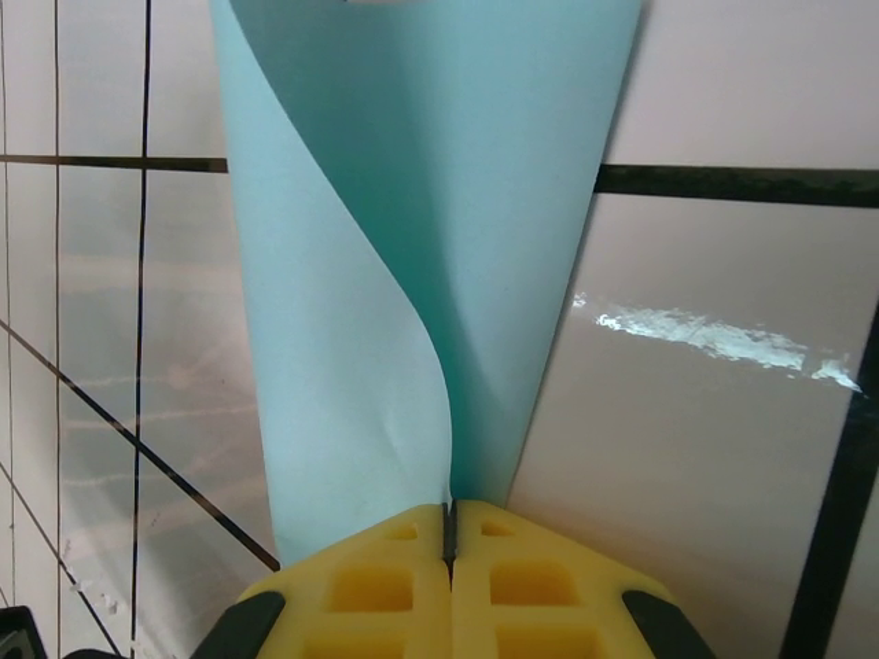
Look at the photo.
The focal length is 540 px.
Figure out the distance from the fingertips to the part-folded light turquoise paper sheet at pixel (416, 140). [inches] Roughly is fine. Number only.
3
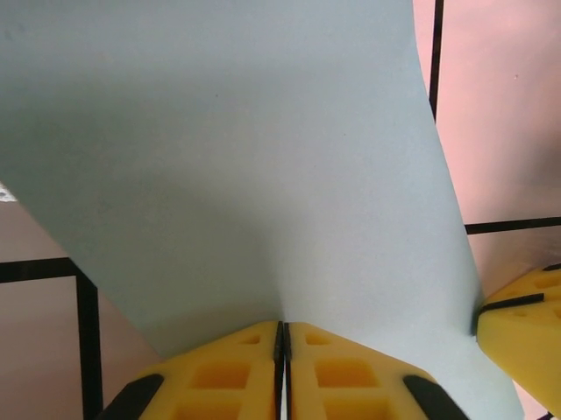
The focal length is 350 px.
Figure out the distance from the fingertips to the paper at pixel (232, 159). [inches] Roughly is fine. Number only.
2
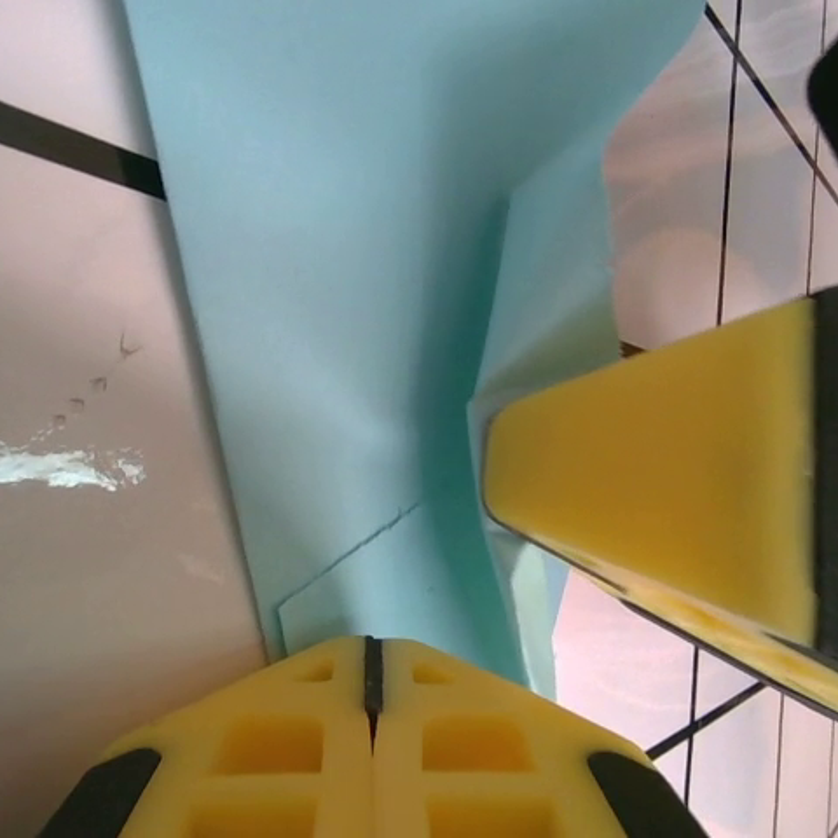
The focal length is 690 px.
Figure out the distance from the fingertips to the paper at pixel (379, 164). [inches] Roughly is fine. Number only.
3
